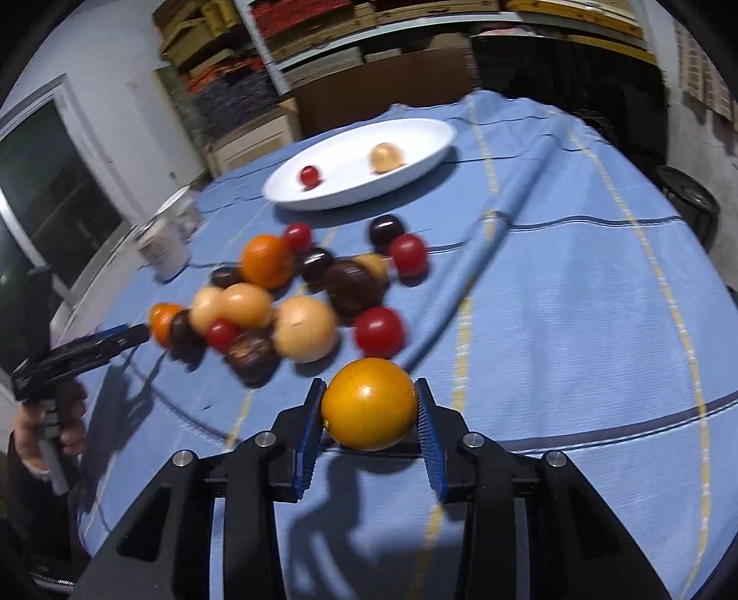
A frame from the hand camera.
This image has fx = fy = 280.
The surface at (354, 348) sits 0.177 meters from the camera.
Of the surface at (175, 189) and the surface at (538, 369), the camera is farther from the surface at (175, 189).
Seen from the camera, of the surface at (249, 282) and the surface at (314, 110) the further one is the surface at (314, 110).
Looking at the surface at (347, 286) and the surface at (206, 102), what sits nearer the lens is the surface at (347, 286).
